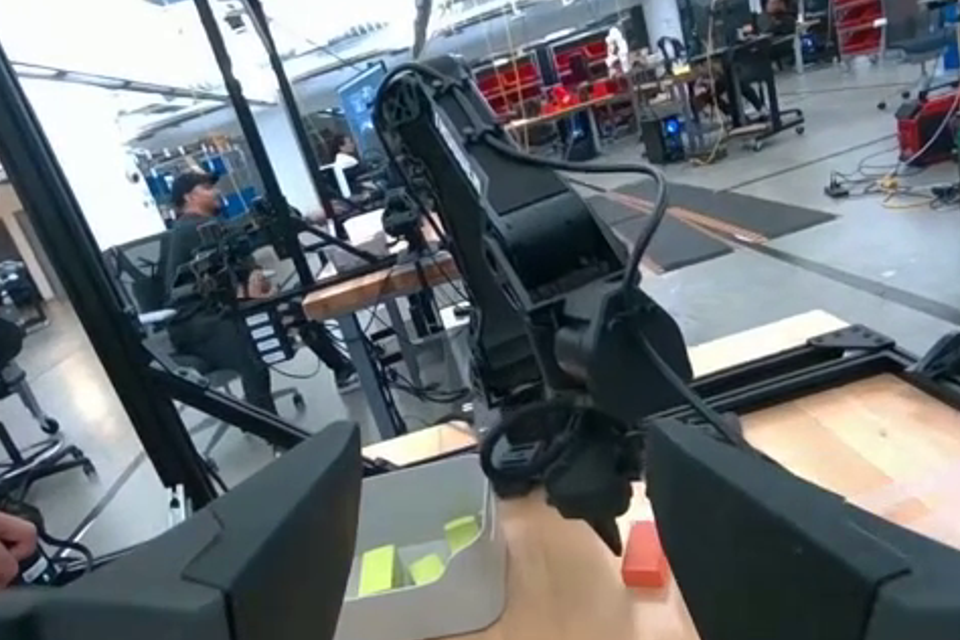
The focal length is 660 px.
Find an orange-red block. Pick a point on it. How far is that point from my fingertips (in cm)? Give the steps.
Where the fingertips would meet: at (516, 443), depth ≈ 10.9 cm
Orange-red block: at (647, 574), depth ≈ 49.2 cm
Ahead = object depth - fingertip depth = 49.2 - 10.9 = 38.3 cm
Right of the fingertips ≈ 13.6 cm
Down from the fingertips ≈ 16.4 cm
Total distance = √(ahead² + right² + down²) = √(38.3² + 13.6² + 16.4²) = 43.8 cm
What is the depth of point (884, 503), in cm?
49.7
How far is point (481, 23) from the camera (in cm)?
522.5
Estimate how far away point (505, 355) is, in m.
0.633
